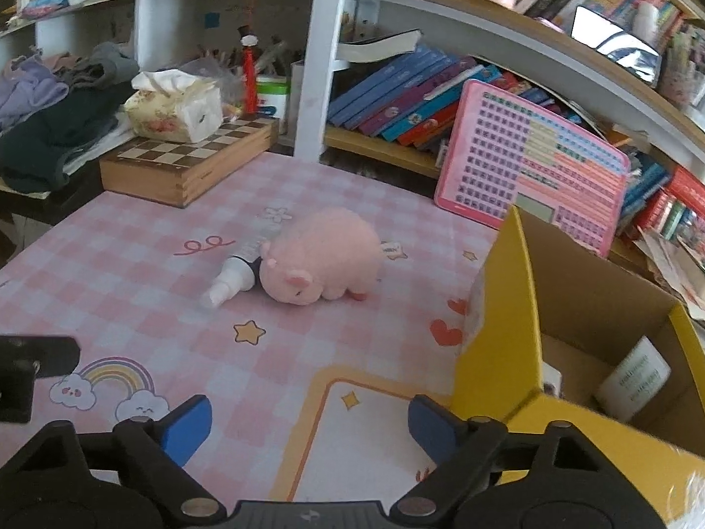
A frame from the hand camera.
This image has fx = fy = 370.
Q: Would a 20 cm slot accommodate the pink plush pig widthwise?
A: Yes B: No
A: A
Q: So which is further, the pink plush pig or the pink calculator board?
A: the pink plush pig B: the pink calculator board
A: B
